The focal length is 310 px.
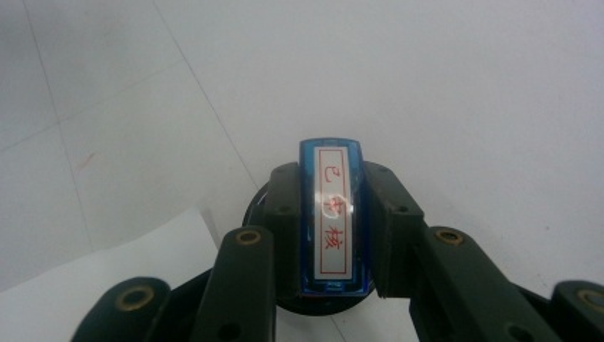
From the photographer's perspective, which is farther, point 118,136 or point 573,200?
point 118,136

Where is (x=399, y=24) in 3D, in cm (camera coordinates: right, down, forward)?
(6.5, -9.7, 20.4)

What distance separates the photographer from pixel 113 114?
0.198m

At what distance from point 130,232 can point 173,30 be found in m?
0.148

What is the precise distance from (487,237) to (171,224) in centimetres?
15.7

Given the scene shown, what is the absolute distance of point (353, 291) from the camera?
0.271ft

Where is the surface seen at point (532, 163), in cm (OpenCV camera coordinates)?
(11.8, -0.4, 15.7)

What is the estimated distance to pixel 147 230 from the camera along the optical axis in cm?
16.4

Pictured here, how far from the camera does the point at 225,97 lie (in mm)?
195

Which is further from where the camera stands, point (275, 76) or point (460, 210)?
point (275, 76)

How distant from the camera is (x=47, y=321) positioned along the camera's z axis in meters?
0.149

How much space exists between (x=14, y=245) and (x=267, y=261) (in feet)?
0.609

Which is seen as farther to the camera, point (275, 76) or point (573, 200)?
point (275, 76)

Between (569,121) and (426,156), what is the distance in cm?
7.8

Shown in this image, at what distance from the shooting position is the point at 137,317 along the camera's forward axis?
0.173 feet

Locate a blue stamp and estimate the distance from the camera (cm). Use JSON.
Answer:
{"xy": [332, 238], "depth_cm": 8.1}

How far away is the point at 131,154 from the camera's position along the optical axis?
0.606 feet

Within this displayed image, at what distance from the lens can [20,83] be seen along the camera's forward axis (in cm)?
21.8
